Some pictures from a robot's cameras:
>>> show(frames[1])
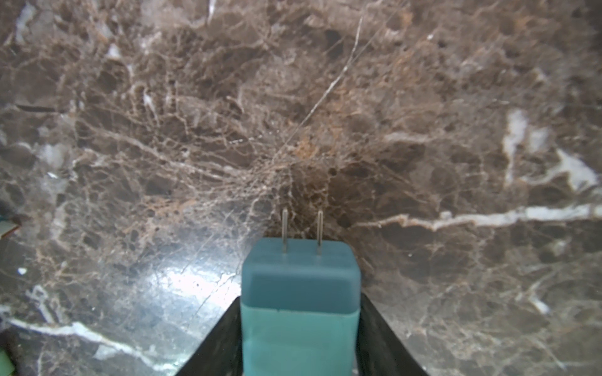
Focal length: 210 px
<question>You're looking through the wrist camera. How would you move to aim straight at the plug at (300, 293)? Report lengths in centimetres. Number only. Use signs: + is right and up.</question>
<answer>+0.1, +2.7</answer>
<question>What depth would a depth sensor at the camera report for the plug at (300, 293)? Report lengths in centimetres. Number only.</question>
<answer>7.0</answer>
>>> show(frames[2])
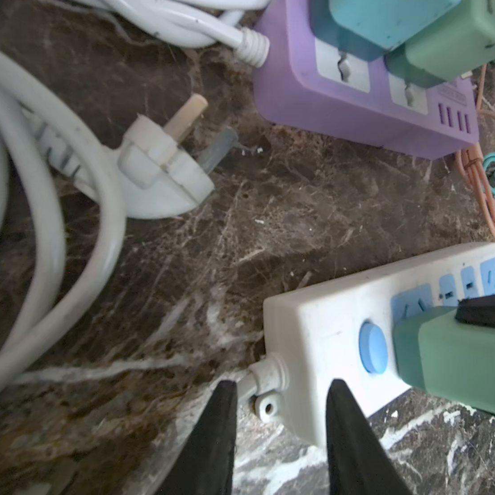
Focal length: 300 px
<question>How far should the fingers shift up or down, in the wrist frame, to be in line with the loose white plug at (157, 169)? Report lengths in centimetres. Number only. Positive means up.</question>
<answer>+6.2</answer>
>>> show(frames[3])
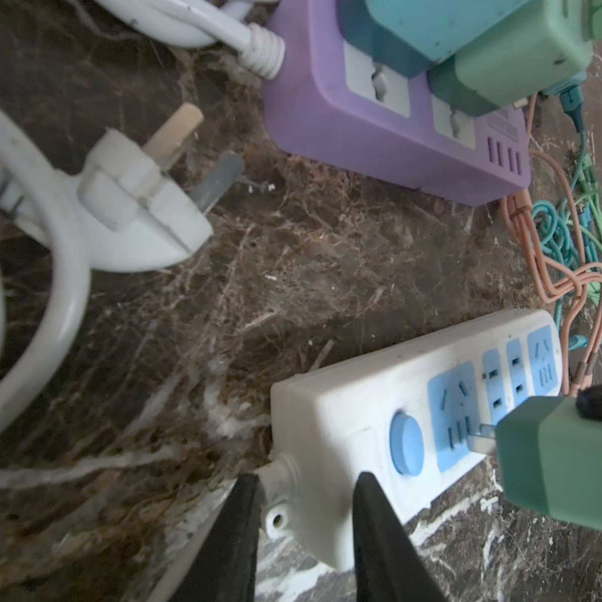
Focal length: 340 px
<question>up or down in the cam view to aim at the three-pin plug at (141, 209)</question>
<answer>up</answer>
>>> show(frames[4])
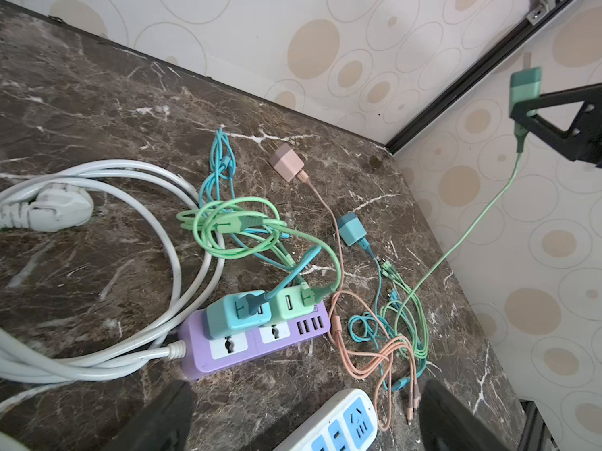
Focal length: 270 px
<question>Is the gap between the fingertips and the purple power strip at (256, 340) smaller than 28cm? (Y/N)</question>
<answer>Y.</answer>
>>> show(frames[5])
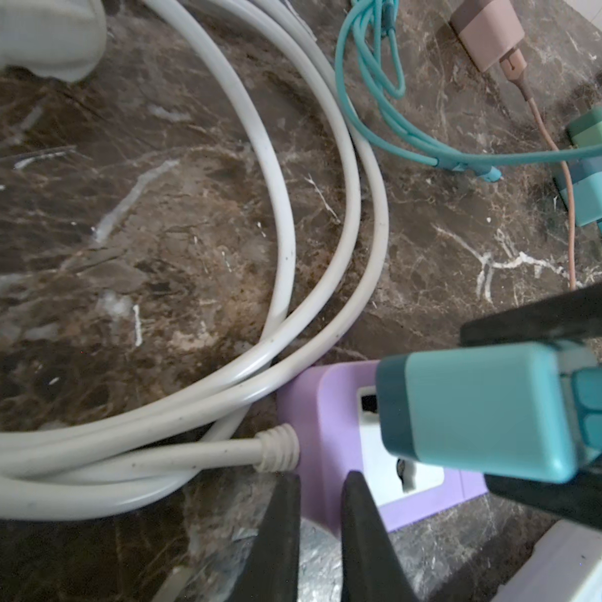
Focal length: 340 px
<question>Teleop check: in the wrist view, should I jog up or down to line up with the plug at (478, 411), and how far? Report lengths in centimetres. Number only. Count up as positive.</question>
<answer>+3.5</answer>
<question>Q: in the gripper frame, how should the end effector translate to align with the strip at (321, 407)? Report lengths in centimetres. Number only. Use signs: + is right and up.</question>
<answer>+0.2, +1.6</answer>
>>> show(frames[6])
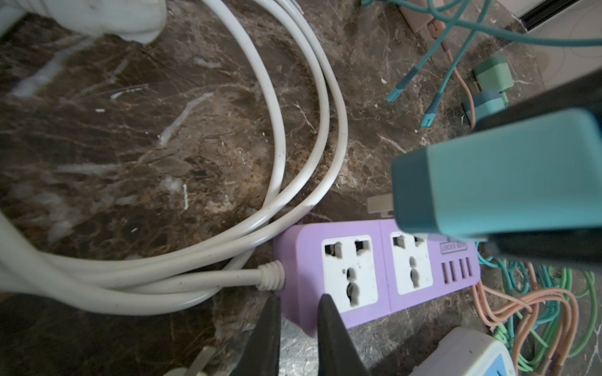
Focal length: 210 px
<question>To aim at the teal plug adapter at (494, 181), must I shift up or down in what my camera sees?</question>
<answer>up</answer>
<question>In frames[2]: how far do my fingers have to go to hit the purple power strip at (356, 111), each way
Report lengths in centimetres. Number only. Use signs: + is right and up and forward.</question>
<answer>+3.9, +6.9, +9.2</answer>
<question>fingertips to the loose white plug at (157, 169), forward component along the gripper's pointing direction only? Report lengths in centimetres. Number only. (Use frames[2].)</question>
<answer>2.7</answer>
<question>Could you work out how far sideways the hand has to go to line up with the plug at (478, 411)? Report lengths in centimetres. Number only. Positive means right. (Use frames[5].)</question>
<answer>+3.5</answer>
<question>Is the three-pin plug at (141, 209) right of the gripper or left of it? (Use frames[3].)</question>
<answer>left</answer>
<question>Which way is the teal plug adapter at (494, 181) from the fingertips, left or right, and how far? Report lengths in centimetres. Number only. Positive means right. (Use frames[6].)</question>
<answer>+5.1</answer>
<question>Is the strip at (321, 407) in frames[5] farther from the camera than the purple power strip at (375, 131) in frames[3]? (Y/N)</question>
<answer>N.</answer>
